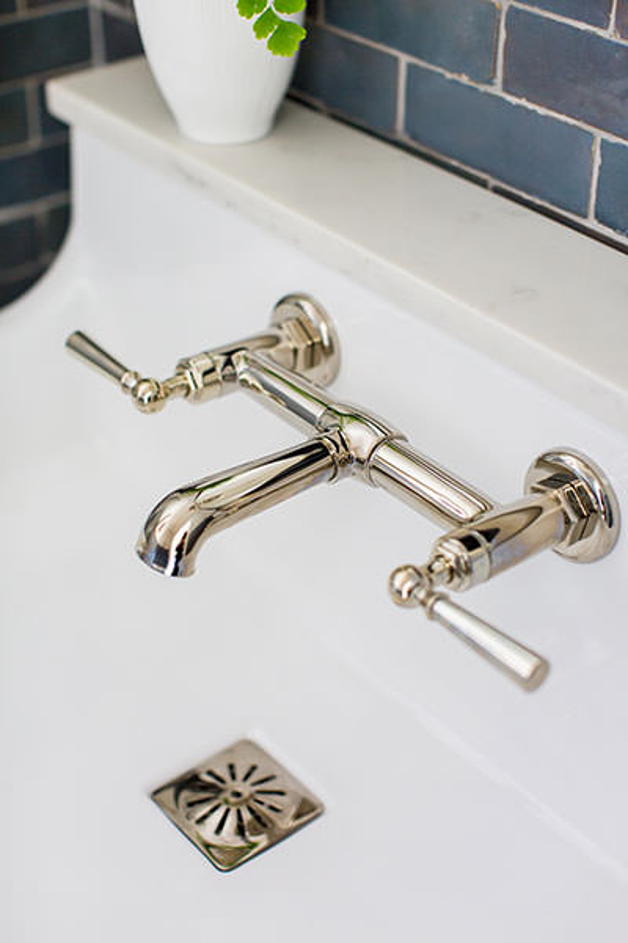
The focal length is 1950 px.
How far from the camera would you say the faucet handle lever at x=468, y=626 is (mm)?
The camera is 937 millimeters from the faucet handle lever at x=468, y=626.
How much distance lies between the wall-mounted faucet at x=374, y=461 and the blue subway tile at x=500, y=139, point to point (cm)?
Approximately 25.8 centimeters.
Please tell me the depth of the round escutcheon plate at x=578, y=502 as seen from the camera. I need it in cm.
I'd say 104.8 centimeters.
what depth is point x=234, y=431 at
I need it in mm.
Close to 1326 millimeters.
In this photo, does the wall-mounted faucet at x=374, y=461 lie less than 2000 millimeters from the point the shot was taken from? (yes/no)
yes
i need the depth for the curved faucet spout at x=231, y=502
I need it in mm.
About 1011 millimeters.
